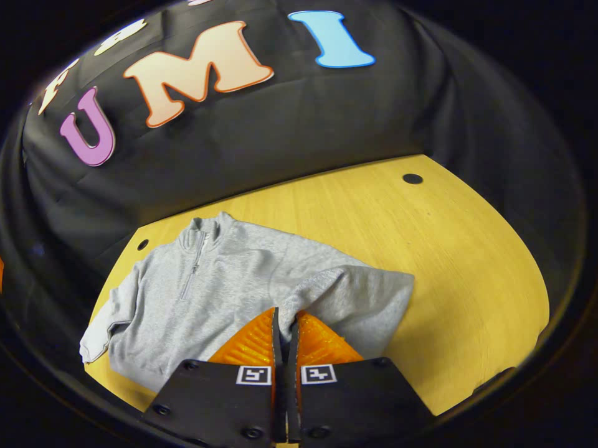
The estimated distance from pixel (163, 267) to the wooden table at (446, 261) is 62.0 centimeters.
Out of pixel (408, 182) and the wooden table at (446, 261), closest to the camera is the wooden table at (446, 261).
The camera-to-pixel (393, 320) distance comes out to 19.2 centimeters.
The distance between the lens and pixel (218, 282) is 32.2 centimeters.
